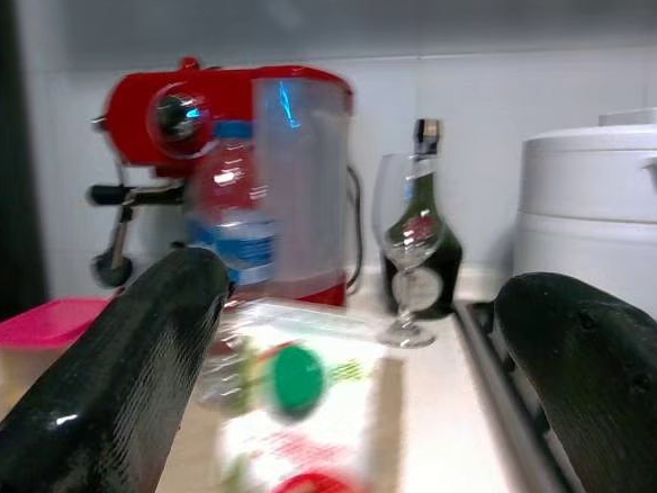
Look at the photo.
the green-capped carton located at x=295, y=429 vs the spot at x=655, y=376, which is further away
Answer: green-capped carton located at x=295, y=429
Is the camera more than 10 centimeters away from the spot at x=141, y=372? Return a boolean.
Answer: False
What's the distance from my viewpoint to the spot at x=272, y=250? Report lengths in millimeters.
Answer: 352
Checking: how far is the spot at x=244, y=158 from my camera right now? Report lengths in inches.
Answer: 13.4
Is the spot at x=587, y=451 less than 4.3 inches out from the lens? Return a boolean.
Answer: True
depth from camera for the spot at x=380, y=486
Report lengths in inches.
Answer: 10.4
